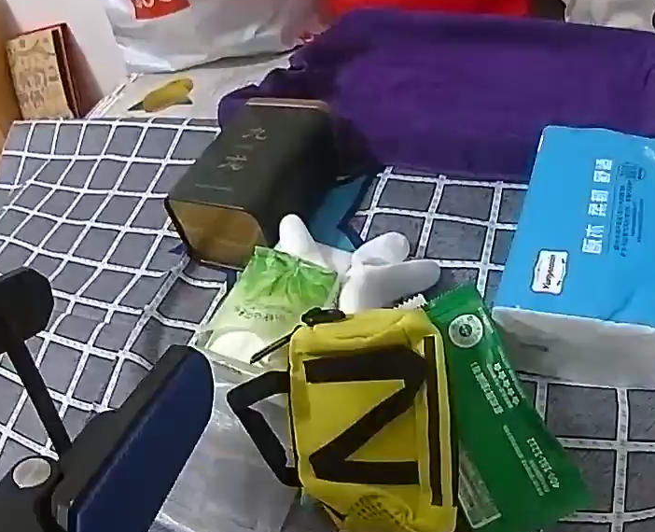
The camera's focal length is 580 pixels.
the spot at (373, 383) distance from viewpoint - 0.255 metres
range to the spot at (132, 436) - 0.088 metres
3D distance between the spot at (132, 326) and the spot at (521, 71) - 0.396 metres
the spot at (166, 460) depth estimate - 0.098 metres
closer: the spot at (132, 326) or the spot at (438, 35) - the spot at (132, 326)
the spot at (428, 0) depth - 0.552 metres
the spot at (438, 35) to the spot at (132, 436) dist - 0.542 metres
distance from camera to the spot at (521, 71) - 0.486 metres
